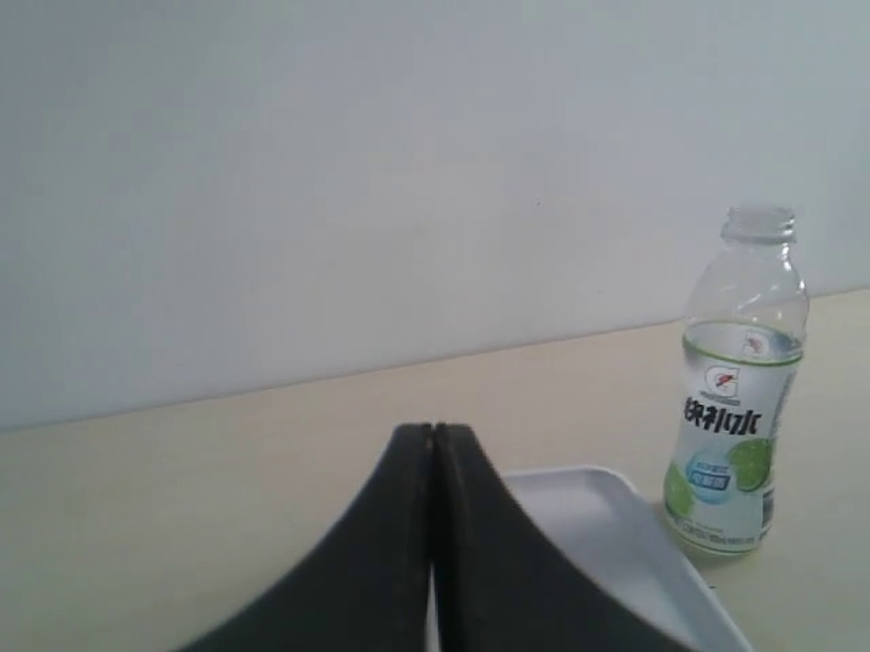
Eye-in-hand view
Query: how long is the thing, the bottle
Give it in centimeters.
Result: 22.5cm
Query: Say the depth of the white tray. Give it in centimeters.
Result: 49.4cm
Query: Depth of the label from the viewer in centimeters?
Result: 43.0cm
